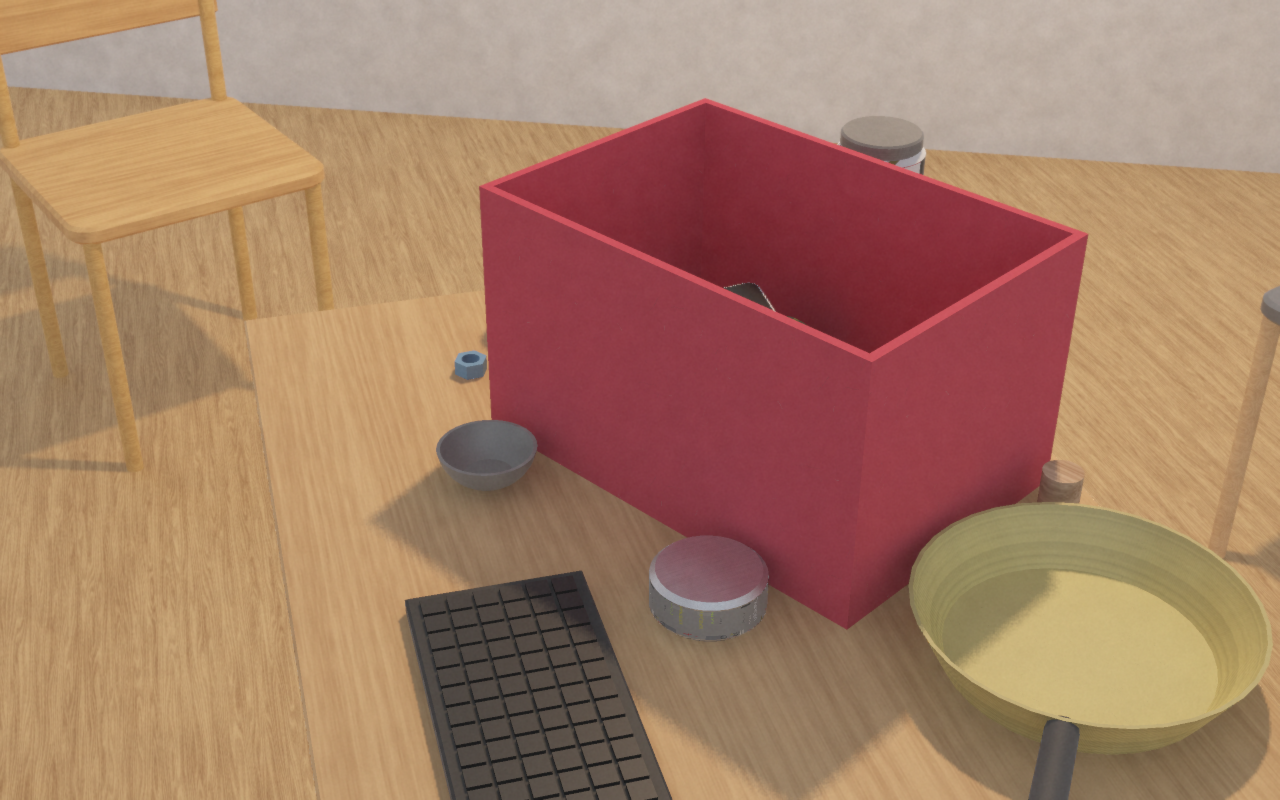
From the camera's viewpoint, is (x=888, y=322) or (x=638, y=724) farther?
(x=888, y=322)

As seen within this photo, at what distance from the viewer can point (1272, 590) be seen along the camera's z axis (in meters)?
2.495

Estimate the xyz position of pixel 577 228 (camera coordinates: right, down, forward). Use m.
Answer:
(-0.046, -0.126, 1.188)

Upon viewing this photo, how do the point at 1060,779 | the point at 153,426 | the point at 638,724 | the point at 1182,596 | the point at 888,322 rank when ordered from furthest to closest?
the point at 153,426 → the point at 888,322 → the point at 1182,596 → the point at 638,724 → the point at 1060,779

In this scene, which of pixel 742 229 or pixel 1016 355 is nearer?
pixel 1016 355

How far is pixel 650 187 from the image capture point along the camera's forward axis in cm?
138.8

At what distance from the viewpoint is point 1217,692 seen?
1081 mm

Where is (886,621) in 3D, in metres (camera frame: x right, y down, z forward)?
(0.176, 0.158, 1.151)

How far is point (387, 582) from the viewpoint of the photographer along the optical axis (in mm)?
1186

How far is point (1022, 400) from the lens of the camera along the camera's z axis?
1.210 m

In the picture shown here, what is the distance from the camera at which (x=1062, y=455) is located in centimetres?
281.0

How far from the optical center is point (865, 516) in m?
1.098

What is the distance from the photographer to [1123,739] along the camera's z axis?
1012 millimetres

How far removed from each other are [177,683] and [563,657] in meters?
1.377

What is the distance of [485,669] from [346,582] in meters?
0.161

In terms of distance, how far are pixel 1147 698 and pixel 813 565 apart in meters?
0.240

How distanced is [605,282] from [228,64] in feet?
10.557
